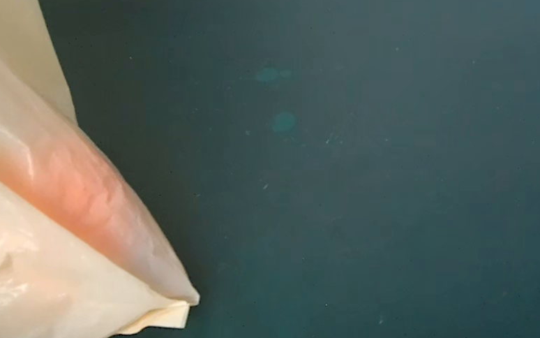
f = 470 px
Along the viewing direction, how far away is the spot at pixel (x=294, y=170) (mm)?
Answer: 251 mm
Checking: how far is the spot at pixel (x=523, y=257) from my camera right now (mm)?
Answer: 181 mm
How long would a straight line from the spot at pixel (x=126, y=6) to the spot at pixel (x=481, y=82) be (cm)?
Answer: 26.7 cm
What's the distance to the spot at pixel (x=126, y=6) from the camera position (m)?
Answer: 0.405 m
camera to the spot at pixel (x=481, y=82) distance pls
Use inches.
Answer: 10.4 in
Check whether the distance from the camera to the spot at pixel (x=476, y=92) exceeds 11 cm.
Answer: Yes
